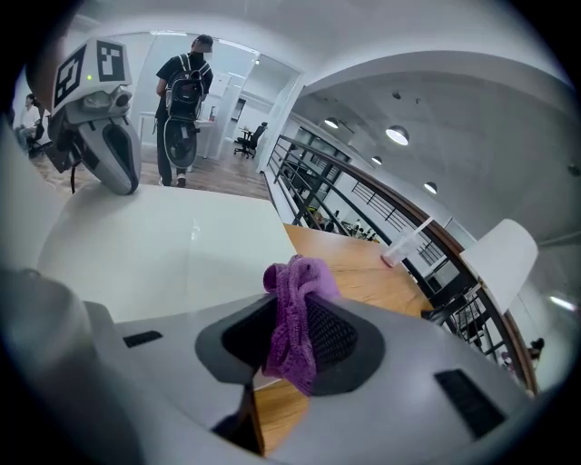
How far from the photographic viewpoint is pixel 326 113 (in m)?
4.51

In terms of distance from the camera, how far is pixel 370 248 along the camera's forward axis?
479 mm

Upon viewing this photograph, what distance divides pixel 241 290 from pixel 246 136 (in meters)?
5.38

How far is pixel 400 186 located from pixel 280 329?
22.418 ft

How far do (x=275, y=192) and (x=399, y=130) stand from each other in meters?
2.75

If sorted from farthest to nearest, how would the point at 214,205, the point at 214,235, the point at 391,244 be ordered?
the point at 391,244
the point at 214,205
the point at 214,235

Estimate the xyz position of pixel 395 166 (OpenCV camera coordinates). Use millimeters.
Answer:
(4623, -2751, 5045)

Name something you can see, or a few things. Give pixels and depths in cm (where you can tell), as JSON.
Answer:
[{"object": "cloth", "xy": [295, 309], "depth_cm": 9.3}, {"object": "board", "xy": [153, 244]}]

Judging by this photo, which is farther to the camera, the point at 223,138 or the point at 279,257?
the point at 223,138

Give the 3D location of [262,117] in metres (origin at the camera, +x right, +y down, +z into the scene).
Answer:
(-1.124, -4.115, 4.264)

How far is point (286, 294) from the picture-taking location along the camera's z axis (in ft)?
0.32

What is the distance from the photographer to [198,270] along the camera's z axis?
0.344 ft

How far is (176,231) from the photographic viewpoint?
0.393 ft

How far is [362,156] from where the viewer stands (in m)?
5.46

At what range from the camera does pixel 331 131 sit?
500.7 centimetres

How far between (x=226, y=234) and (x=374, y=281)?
368mm

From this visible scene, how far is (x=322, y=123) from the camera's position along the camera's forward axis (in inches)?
187.19

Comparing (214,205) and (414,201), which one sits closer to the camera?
(214,205)
